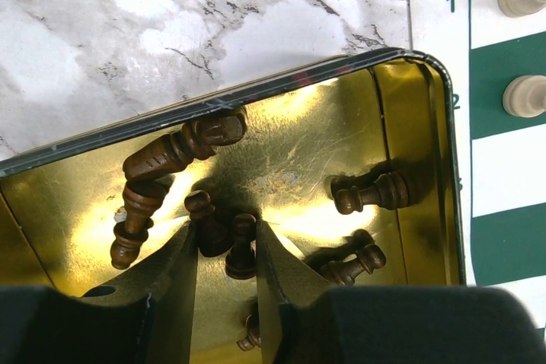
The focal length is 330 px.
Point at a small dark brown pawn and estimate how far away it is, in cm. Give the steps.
Position in the image: (386, 193)
Opposite edges: (335, 202), (407, 188)
Span in pixels = √((407 - 335)² + (202 - 188)²) = 73 px
Real span ≈ 2.8 cm
Depth = focal length · real span / span in pixels = 330 · 2.8 / 73 = 12.7 cm
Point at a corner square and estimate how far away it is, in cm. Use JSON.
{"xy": [512, 257], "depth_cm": 15.8}
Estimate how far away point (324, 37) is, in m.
0.129
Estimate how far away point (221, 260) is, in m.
0.159
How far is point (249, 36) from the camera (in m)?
0.130
